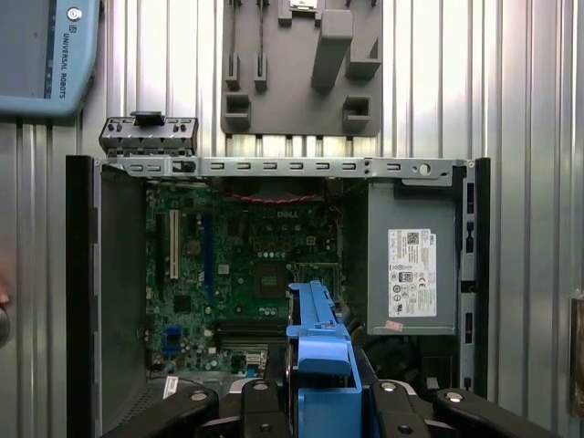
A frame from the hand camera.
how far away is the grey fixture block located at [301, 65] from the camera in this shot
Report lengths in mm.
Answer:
466 mm
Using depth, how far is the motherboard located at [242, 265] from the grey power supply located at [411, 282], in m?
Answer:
0.218 m
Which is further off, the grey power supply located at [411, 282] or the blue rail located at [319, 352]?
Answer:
the grey power supply
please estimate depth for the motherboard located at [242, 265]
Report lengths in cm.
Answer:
45.5 cm
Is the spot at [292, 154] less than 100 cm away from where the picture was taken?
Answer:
yes
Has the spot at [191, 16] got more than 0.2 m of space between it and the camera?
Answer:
yes
